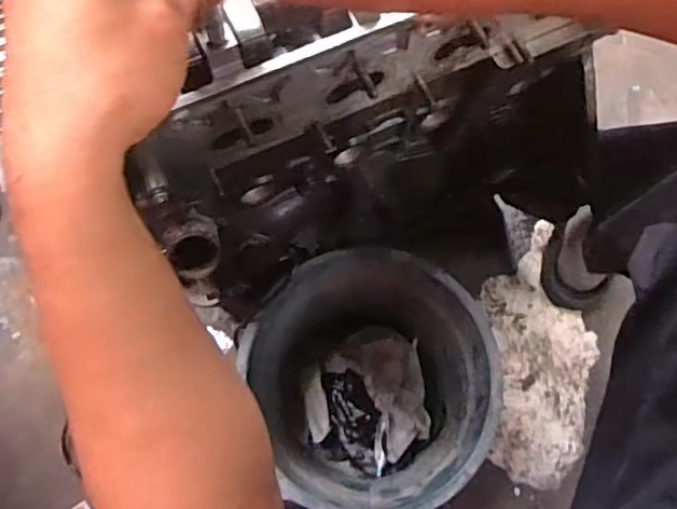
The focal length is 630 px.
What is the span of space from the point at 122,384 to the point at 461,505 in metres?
0.660

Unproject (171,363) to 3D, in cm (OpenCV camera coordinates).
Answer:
(-7.5, 4.9, 28.9)

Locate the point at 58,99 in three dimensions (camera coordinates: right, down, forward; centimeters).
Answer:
(-10.4, -5.7, 23.6)

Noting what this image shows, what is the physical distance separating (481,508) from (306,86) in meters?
0.622

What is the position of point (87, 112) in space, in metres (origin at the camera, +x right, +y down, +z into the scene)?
(-0.095, -0.054, 0.241)

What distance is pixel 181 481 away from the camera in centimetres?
29.9

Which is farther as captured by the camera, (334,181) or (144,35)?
(334,181)

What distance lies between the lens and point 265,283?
0.691 metres

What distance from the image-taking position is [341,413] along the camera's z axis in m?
0.832

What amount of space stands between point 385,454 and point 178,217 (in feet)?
1.561

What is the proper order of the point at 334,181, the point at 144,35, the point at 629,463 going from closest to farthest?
the point at 144,35
the point at 629,463
the point at 334,181

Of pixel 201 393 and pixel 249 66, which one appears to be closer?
pixel 201 393

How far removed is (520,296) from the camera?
2.984 feet

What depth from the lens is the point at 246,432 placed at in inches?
12.85

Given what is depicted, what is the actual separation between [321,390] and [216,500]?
501mm

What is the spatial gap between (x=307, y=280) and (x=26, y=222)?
19.87 inches

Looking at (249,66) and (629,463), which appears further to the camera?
(629,463)

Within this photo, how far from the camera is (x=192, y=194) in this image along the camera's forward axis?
0.455 metres

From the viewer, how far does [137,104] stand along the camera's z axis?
10.10 inches

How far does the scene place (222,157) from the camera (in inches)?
18.81

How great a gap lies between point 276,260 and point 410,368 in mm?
244

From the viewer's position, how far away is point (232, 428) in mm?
317

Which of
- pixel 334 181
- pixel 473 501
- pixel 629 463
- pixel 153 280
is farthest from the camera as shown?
pixel 473 501
